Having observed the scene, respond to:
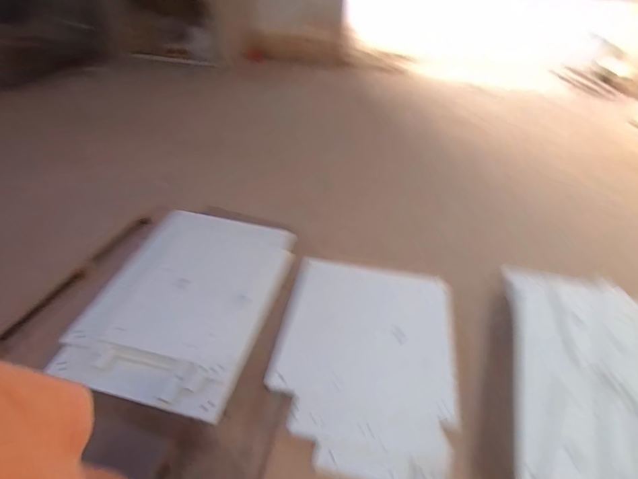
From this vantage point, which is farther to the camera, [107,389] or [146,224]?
[146,224]

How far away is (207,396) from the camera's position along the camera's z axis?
1.370 metres

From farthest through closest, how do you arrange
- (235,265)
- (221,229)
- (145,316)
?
1. (221,229)
2. (235,265)
3. (145,316)

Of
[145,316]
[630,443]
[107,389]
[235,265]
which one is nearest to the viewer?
[630,443]

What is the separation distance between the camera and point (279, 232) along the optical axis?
6.617ft

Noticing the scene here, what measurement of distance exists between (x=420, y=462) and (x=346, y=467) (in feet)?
0.762

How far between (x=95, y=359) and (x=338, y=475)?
944 mm

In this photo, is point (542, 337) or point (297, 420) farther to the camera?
point (542, 337)

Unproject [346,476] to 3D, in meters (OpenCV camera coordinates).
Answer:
(0.088, 0.747, 1.236)

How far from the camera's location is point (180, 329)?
1558 mm

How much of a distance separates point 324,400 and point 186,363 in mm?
507

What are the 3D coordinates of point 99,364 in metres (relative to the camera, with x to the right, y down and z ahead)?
(-0.793, 0.452, 1.420)

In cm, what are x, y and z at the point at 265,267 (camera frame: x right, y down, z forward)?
(-24.7, 12.9, 181.2)

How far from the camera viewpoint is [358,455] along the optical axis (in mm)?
1258

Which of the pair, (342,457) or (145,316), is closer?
(342,457)

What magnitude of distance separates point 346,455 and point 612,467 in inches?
30.42

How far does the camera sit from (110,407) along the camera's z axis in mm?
1359

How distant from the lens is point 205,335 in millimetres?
1537

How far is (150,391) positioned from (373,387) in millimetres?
772

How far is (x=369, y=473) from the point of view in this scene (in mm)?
1232

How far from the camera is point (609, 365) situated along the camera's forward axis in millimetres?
1402

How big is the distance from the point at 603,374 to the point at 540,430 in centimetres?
34.2

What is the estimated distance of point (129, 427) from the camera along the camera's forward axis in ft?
4.407
